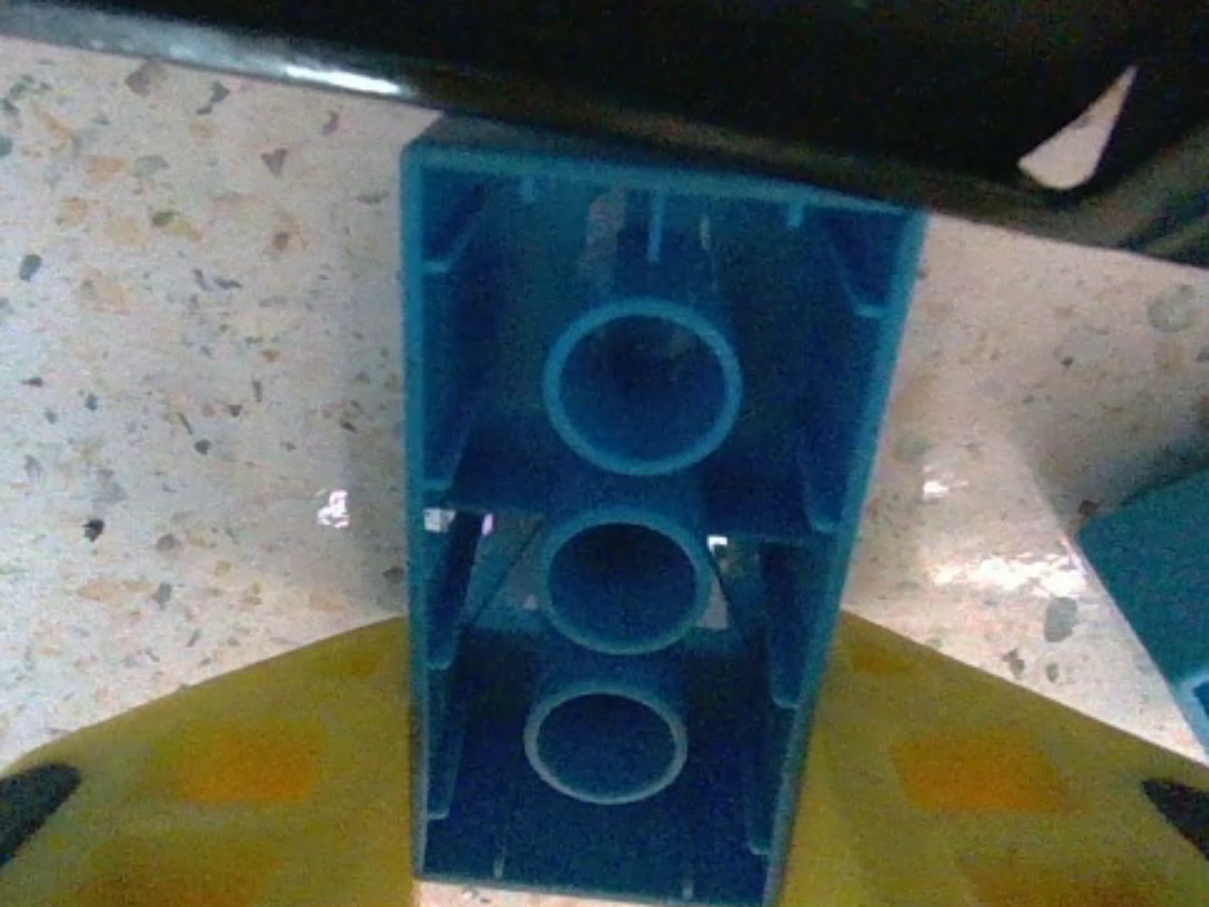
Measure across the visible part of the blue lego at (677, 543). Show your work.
Physical size ≈ 3.1 cm
Endpoints: (407, 491), (841, 575)
Apparent size = √((841 - 407)² + (575 - 491)²) = 442 px
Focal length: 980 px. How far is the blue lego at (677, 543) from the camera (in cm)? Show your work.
Depth = focal length · physical size / apparent size = 980 · 3.1 / 442 = 6.9 cm
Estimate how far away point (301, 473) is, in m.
0.096
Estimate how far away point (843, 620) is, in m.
0.088
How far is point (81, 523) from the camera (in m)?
0.100
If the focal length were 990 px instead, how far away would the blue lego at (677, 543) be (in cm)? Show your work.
Depth = focal length · physical size / apparent size = 990 · 3.1 / 442 = 6.9 cm
